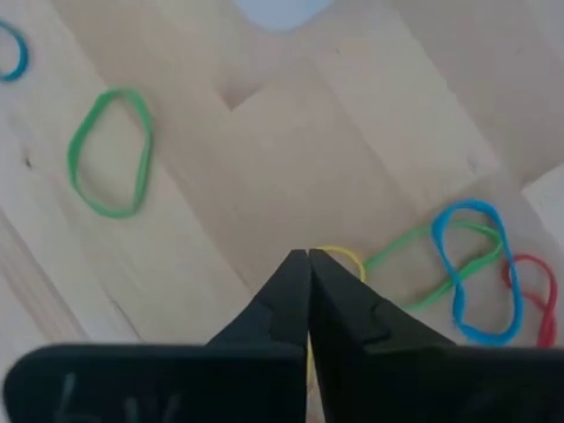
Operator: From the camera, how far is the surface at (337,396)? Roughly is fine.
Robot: 7 centimetres
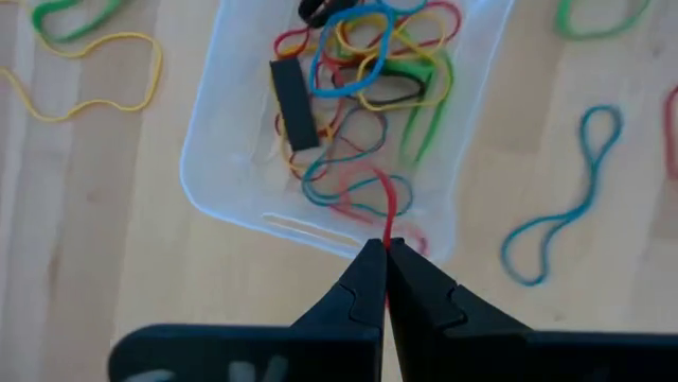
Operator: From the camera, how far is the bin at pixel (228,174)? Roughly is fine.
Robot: 25 centimetres
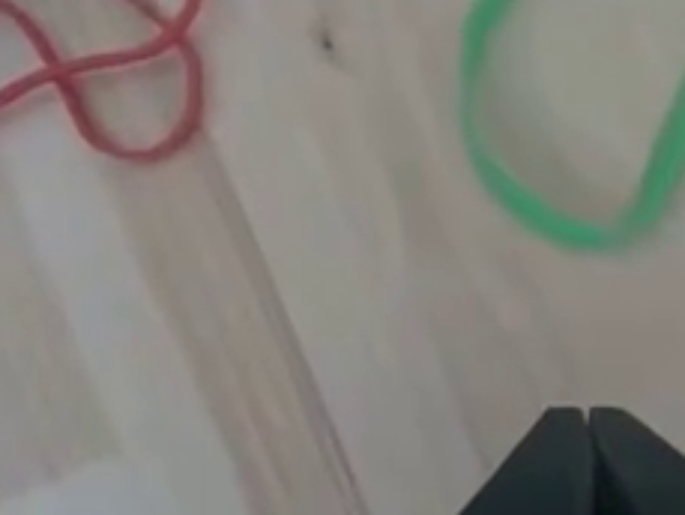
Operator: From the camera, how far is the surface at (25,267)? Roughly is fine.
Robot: 21 centimetres
